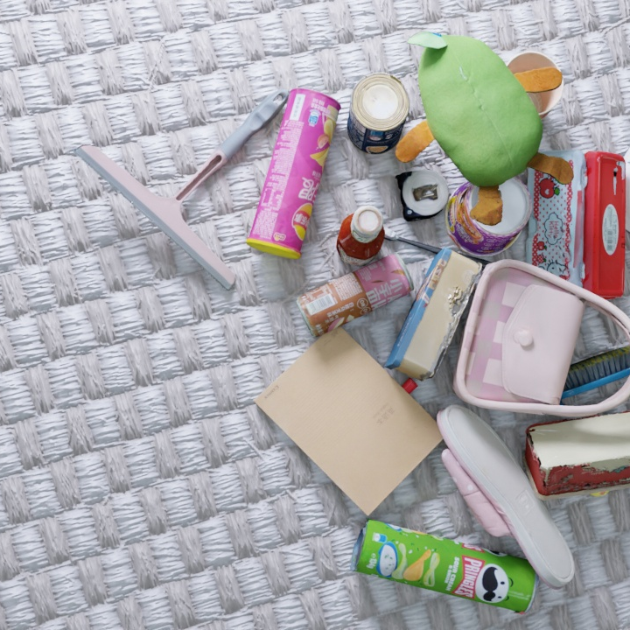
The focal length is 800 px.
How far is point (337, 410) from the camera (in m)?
1.041
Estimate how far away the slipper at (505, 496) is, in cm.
103.8
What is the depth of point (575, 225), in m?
1.049
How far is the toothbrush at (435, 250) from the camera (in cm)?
108.8
